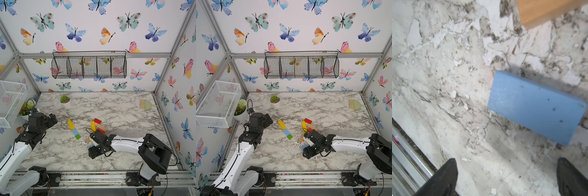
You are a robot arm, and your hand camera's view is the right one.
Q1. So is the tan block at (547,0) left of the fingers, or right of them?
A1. right

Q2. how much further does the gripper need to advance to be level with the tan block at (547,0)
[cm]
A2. 2.3

